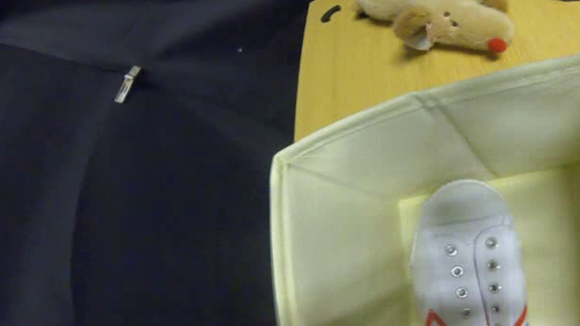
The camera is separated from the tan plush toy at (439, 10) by 276 mm.
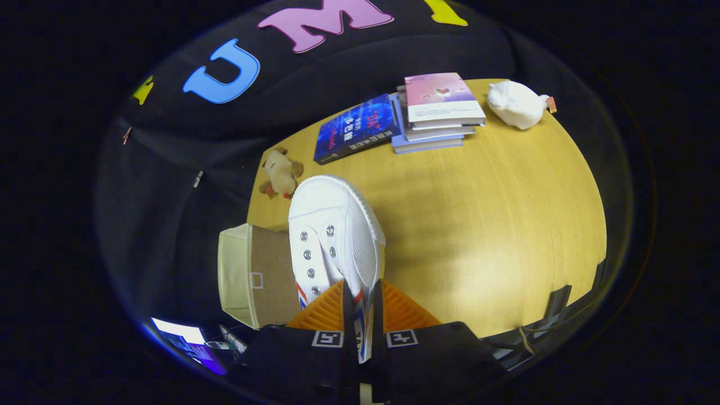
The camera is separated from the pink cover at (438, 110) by 315 mm.
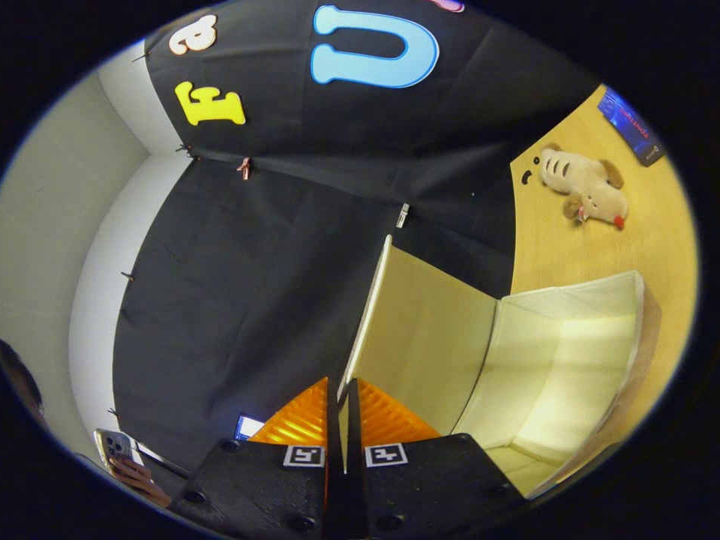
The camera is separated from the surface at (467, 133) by 602 mm.
